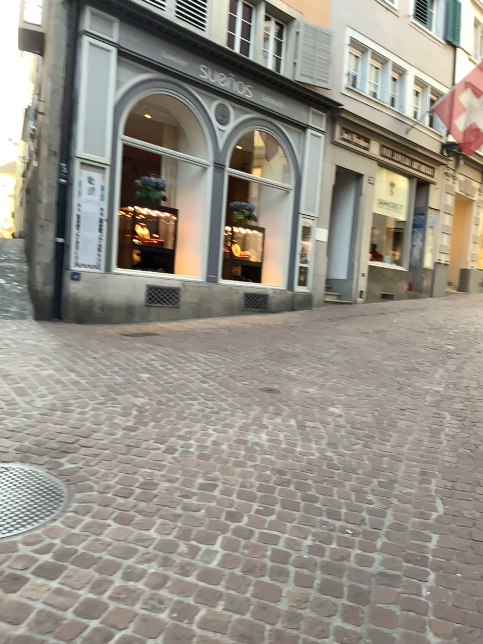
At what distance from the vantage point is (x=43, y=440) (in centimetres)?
306

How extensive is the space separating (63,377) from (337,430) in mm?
2142

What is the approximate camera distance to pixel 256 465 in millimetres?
3041

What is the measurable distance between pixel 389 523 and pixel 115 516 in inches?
50.2

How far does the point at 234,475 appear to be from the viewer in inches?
114

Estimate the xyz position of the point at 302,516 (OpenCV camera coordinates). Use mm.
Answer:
(291, 952, 2559)

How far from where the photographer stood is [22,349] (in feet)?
16.2

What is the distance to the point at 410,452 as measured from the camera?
3445mm

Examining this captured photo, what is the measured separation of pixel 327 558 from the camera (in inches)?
87.8

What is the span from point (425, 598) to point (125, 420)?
2092mm

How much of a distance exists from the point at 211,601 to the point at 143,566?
31 cm

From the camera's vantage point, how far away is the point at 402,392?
485 cm

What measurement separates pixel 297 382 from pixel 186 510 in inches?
98.4

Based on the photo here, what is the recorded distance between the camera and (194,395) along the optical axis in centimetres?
419

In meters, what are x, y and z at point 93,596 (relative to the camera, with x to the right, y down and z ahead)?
(-0.51, 0.97, 1.86)

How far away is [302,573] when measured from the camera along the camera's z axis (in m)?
2.11

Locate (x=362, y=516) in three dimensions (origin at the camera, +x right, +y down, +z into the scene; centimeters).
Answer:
(59, 97, 261)
